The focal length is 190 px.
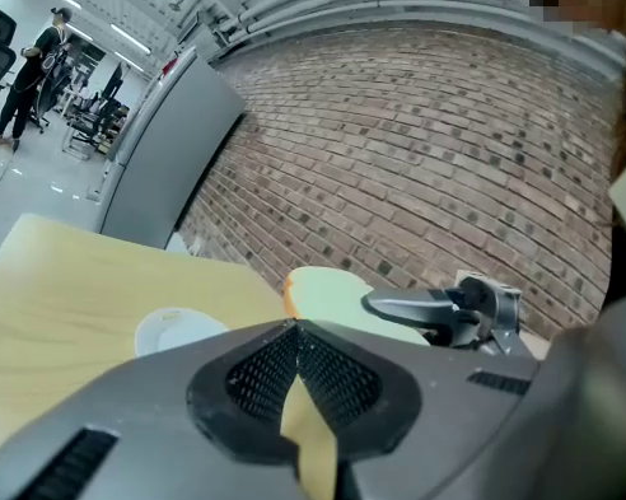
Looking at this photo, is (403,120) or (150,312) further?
(403,120)

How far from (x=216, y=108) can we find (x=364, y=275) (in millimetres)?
1395

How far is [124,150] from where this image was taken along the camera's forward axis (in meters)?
0.749

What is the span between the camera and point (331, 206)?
2.559ft

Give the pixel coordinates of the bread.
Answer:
(328, 291)

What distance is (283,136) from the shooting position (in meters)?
0.985

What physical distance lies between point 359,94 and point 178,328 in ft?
3.826

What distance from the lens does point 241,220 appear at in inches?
40.12

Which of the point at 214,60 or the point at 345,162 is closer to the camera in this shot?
the point at 345,162

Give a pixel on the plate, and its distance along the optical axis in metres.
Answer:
(174, 330), 0.236 metres

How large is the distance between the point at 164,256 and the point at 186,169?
42.88 inches

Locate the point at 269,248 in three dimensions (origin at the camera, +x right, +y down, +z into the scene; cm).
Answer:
(-20.7, -0.4, 89.4)

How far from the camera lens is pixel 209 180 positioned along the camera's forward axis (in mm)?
1270

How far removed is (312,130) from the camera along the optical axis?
89.3 cm

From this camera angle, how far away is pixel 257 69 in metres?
1.360

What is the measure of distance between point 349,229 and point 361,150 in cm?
35.6

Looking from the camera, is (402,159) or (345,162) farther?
(345,162)

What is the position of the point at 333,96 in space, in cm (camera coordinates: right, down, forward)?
(13.5, -85.4, 86.9)

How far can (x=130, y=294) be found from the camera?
232 millimetres
